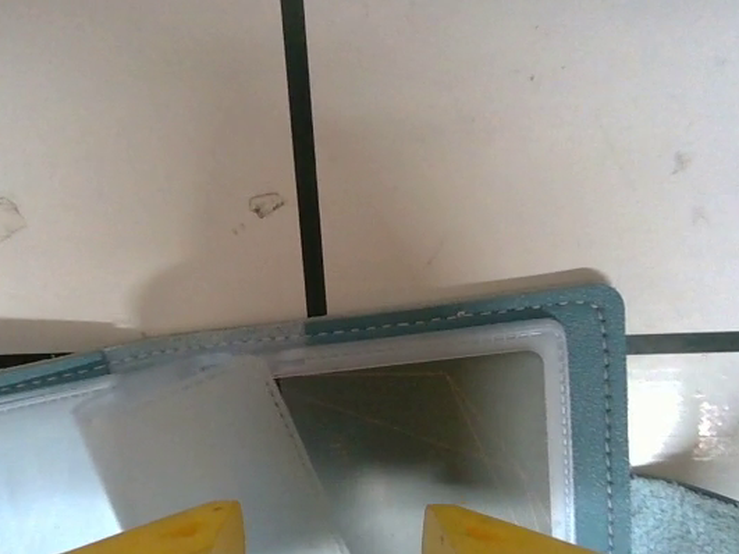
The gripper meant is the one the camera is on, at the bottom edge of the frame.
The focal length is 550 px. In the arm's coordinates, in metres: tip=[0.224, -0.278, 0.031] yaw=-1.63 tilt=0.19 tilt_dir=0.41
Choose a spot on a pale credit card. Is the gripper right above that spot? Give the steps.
Pale credit card: pixel (195, 451)
Going straight down, the gripper lands at: (339, 471)
Offset right in the picture ≈ -0.029 m
Offset up in the picture ≈ 0.004 m
Picture right, in the arm's axes = (cos(yaw), sin(yaw)) = (cos(-1.63), sin(-1.63)) = (-0.059, -0.998)
Picture up, in the arm's axes = (-sin(yaw), cos(yaw)) = (0.998, -0.059)
Move = offset right × picture right + offset up × picture up = -0.029 × (-0.059, -0.998) + 0.004 × (0.998, -0.059) = (0.006, 0.029) m
Target = tip + move = (0.224, -0.278) + (0.006, 0.029) = (0.230, -0.249) m
Distance to move = √(0.006² + 0.029²) = 0.030 m
Lined up (within 0.02 m)? 0.030 ≥ 0.02, so no
